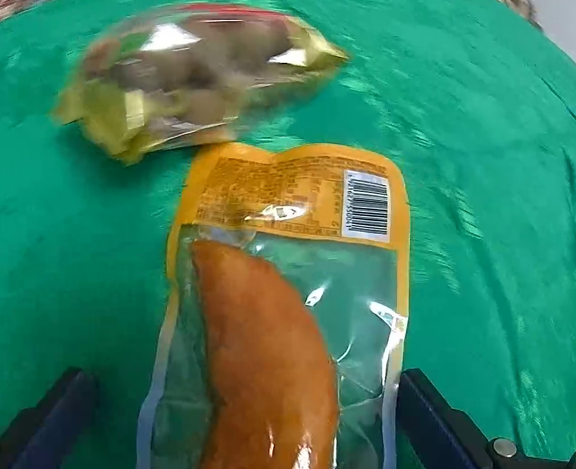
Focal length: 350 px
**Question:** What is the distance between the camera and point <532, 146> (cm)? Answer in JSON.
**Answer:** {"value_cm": 19.9}

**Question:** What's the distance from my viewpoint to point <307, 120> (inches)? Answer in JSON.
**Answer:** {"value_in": 6.8}

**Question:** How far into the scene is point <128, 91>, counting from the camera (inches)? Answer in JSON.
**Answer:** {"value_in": 4.1}

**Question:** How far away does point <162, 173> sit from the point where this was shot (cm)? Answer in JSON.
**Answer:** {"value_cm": 14.6}

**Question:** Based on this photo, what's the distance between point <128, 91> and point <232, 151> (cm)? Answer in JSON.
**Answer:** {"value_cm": 5.8}

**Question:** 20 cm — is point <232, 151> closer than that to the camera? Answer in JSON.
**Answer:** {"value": true}

